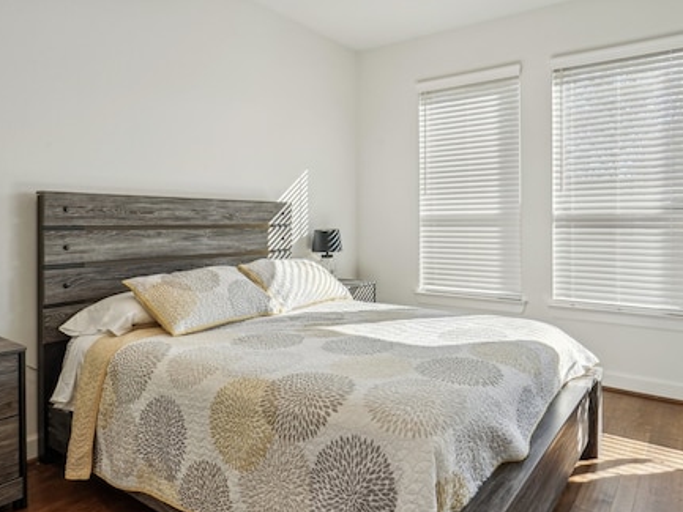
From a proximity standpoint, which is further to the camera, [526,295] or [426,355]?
[526,295]

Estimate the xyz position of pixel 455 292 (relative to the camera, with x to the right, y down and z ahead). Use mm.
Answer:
(967, 304, 4104)

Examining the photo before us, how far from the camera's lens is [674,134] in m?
3.02

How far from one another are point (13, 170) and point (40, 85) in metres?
0.45

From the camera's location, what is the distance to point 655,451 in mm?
2453

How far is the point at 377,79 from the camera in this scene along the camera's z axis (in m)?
4.50

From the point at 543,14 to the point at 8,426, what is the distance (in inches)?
158

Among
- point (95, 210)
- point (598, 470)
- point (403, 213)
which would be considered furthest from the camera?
point (403, 213)

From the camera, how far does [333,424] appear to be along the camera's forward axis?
4.81ft

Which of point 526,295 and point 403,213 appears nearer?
point 526,295

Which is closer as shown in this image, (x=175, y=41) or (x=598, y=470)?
(x=598, y=470)

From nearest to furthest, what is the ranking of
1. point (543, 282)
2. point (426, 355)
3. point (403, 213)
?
point (426, 355), point (543, 282), point (403, 213)

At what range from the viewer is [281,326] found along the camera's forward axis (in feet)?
8.28

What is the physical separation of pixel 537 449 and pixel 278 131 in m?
3.02

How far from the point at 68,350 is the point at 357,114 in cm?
313

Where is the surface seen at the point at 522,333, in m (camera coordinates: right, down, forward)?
(0.86, 0.36, 2.27)

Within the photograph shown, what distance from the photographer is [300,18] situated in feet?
12.8

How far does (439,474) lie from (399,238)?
322 centimetres

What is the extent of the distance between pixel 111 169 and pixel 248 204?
35.5 inches

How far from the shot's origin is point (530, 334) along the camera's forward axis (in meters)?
2.25

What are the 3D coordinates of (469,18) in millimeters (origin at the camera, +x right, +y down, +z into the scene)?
(1006, -1867, 3748)

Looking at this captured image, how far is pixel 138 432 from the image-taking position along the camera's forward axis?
203cm

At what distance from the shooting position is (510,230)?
3780 millimetres
